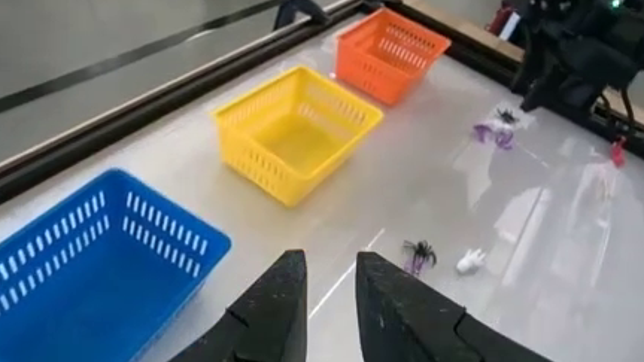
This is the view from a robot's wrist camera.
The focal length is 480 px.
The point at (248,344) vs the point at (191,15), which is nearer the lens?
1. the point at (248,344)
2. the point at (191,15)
1. the point at (248,344)
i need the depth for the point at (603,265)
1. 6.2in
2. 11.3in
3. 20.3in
3. 20.3in
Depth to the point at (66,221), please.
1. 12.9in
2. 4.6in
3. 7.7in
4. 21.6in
1. 12.9in
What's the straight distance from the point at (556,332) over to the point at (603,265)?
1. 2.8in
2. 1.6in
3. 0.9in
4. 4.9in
4. 4.9in
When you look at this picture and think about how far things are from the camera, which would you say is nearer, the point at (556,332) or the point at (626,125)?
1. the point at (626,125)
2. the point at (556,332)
2. the point at (556,332)
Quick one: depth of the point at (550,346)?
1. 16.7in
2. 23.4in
1. 16.7in
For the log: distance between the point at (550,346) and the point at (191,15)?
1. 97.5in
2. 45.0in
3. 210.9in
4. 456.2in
1. 97.5in
